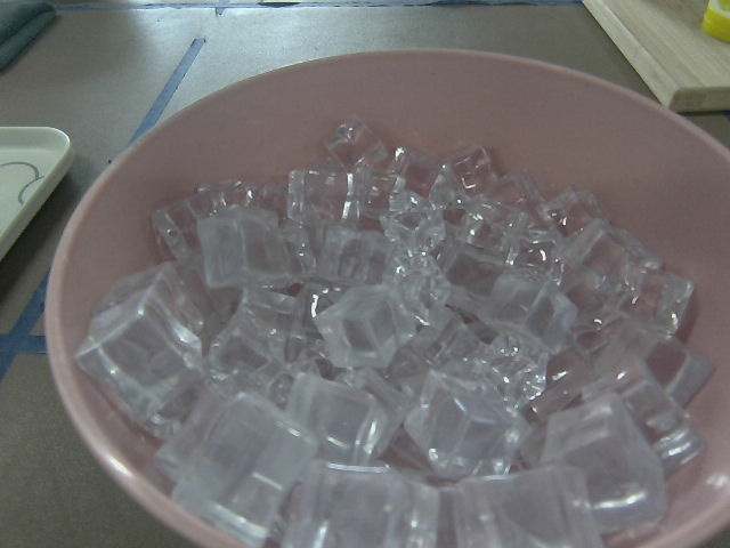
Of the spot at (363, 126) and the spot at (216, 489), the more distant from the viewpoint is the spot at (363, 126).
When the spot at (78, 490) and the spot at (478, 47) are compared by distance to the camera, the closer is the spot at (78, 490).
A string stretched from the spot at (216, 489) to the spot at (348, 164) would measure 14.4 centimetres.
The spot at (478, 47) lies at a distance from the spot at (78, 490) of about 40.8 centimetres.
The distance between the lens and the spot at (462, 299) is 18.6 centimetres.
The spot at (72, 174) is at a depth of 33.0 centimetres.
